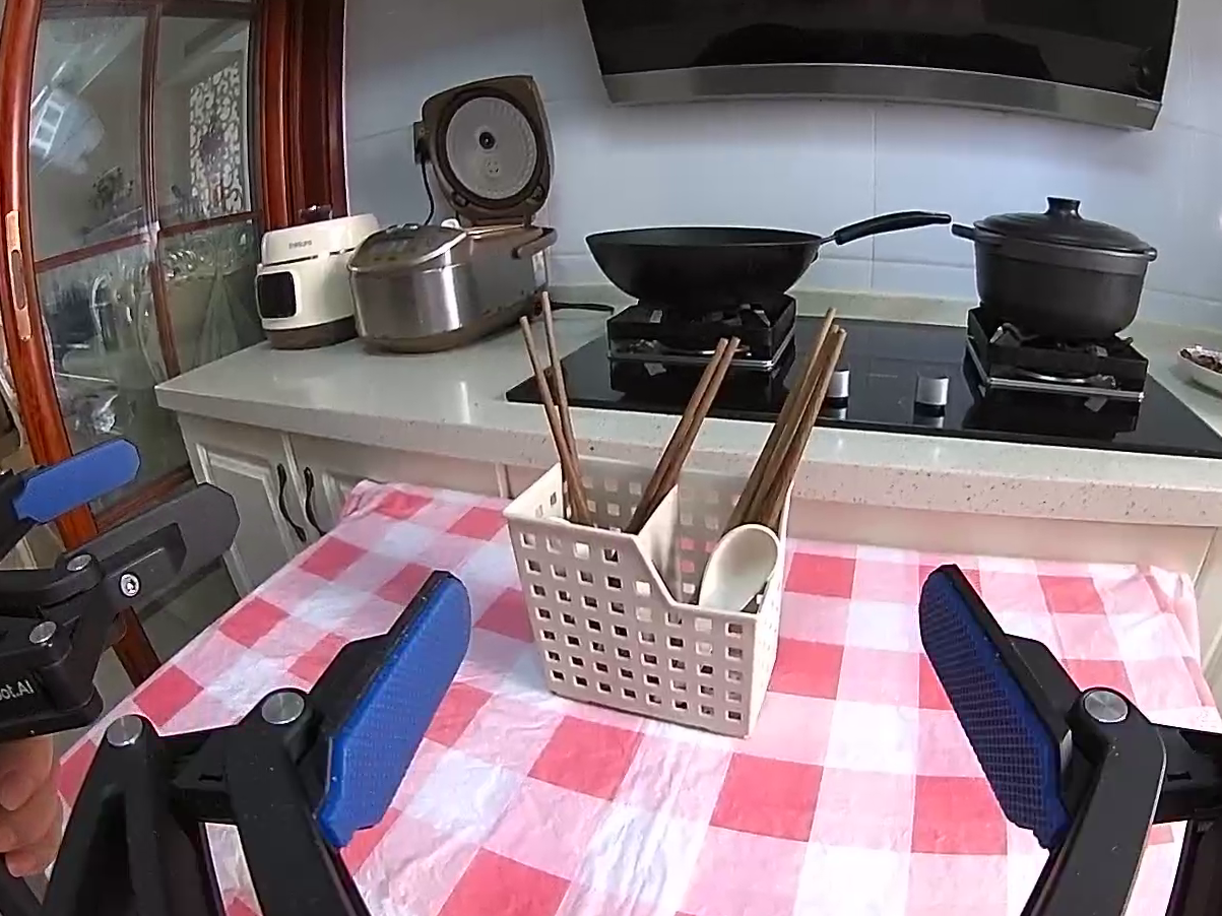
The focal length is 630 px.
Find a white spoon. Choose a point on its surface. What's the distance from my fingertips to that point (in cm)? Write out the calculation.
Where the fingertips would meet: pixel (702, 586), depth ≈ 12.9 cm
White spoon: pixel (746, 555), depth ≈ 34.2 cm
Forward = object depth − fingertip depth = 34.2 − 12.9 = 21.3 cm
Right of the fingertips ≈ 2.6 cm
Down from the fingertips ≈ 4.3 cm
Straight-line distance = √(forward² + right² + down²) = √(21.3² + 2.6² + 4.3²) = 21.9 cm
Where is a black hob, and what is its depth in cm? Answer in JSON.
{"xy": [898, 368], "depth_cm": 74.2}
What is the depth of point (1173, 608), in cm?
42.1
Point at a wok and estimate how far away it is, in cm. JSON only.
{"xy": [667, 266], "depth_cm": 72.6}
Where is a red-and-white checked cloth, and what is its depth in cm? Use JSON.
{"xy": [582, 880], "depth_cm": 25.8}
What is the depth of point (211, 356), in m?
1.221
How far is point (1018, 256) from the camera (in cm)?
63.2
